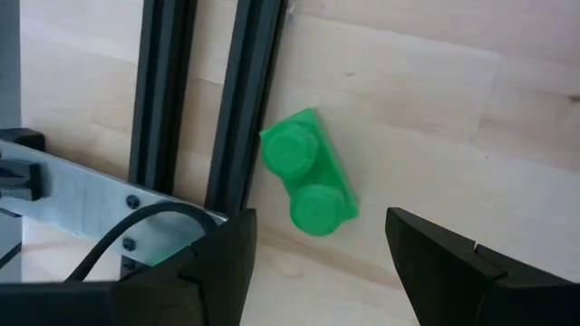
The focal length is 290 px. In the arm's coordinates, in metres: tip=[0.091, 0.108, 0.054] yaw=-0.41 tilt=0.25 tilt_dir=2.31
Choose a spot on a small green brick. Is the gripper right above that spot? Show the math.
Small green brick: pixel (308, 185)
Going straight down, the gripper lands at: (330, 187)
Gap right in the image: about -0.011 m
Gap up in the image: about 0.000 m
Image right, in the arm's axes = (cos(yaw), sin(yaw)) = (cos(-0.41), sin(-0.41)) = (0.917, -0.399)
Image up, in the arm's axes = (-sin(yaw), cos(yaw)) = (0.399, 0.917)
Move = gap right * image right + gap up * image up = -0.011 * (0.917, -0.399) + 0.000 * (0.399, 0.917) = (-0.010, 0.004) m
Goal = tip + move = (0.091, 0.108) + (-0.010, 0.004) = (0.081, 0.112) m
Distance to move = sqrt((-0.010)^2 + 0.004^2) = 0.011 m
Lined up (within 0.02 m)? 0.011 < 0.02, so yes
